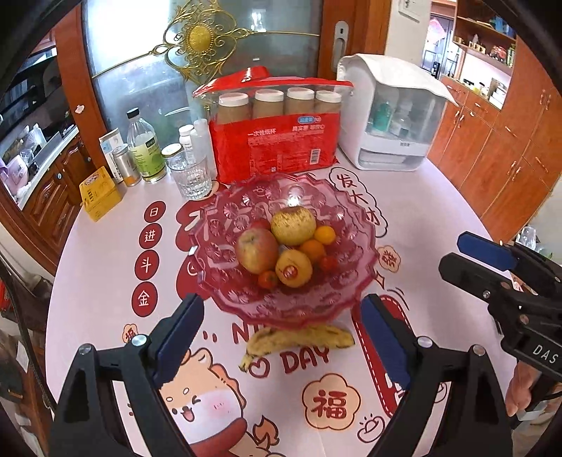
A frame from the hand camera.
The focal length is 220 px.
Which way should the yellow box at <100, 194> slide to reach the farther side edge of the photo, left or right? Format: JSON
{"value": "right"}
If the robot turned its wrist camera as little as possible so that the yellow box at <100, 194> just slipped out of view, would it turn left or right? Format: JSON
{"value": "right"}
